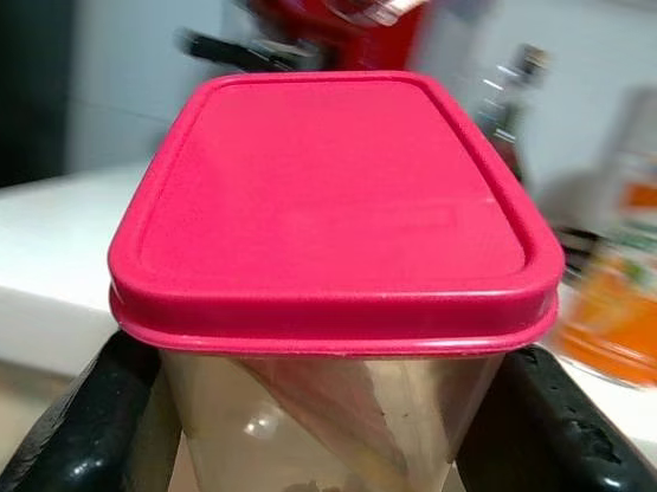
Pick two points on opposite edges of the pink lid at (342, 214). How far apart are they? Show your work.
Actual size ≈ 6.2 cm
Endpoints: (126, 214), (538, 214)
Apparent size = 538 - 126 = 412 px
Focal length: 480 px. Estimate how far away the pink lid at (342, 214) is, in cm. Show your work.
Depth = focal length × actual size / apparent size = 480 × 6.2 / 412 = 7.2 cm
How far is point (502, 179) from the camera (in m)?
0.078
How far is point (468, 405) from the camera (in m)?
0.073
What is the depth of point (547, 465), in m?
0.061
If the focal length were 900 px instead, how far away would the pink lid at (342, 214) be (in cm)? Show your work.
Depth = focal length × actual size / apparent size = 900 × 6.2 / 412 = 13.5 cm
